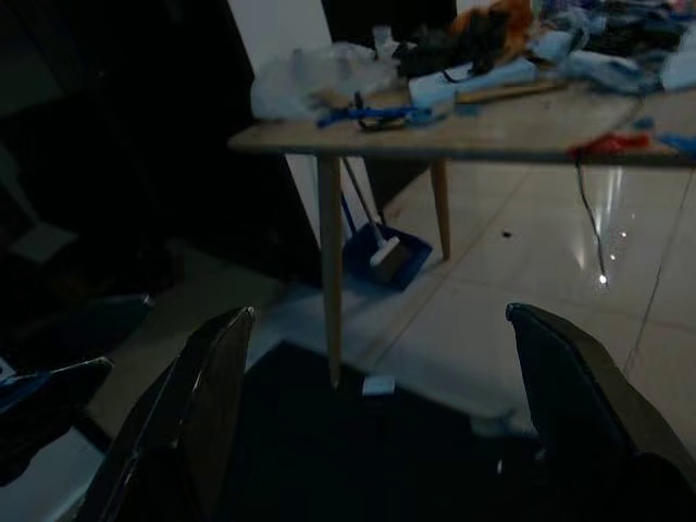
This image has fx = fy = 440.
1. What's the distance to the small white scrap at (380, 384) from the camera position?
116.4 centimeters.
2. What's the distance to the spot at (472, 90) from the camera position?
67.8 centimeters.
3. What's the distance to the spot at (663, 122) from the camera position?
44.0 centimeters.
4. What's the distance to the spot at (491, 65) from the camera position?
71.4 centimeters.
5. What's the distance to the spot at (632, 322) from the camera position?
110.4 centimeters.
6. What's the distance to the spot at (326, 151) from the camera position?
70.7 centimeters.
